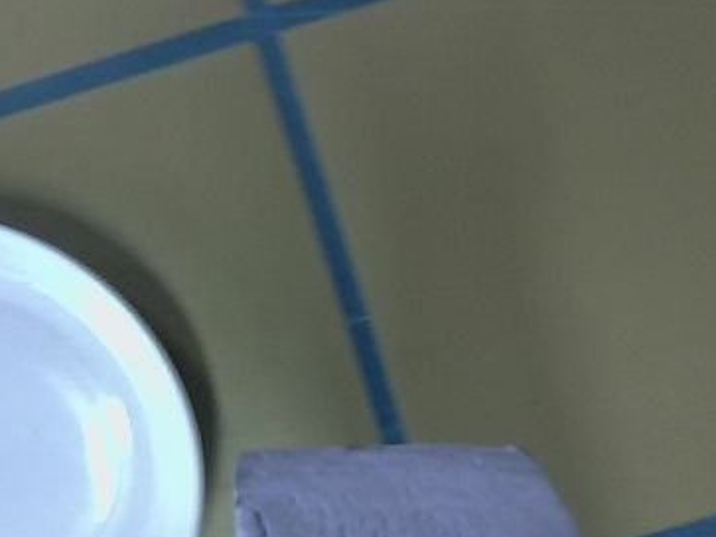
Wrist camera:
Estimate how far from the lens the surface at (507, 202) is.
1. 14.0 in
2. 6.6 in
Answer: 1. 14.0 in
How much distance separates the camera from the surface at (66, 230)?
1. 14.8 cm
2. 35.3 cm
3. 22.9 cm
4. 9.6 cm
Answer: 2. 35.3 cm
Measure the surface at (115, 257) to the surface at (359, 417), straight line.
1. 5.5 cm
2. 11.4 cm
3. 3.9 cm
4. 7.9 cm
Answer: 2. 11.4 cm
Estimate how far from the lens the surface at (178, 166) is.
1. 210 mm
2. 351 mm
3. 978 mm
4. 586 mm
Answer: 2. 351 mm
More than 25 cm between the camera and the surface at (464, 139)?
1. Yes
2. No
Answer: 1. Yes
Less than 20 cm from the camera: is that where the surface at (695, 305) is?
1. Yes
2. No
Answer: 2. No
